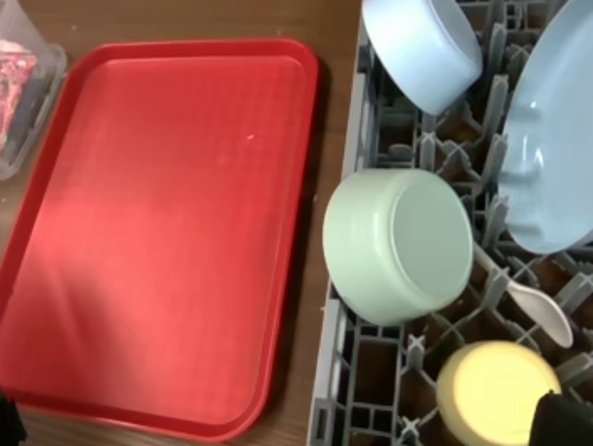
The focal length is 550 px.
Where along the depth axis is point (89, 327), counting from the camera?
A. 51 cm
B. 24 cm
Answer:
A
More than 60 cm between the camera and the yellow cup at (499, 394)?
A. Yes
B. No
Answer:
B
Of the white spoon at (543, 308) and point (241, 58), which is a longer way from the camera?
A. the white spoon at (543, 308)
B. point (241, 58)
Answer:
B
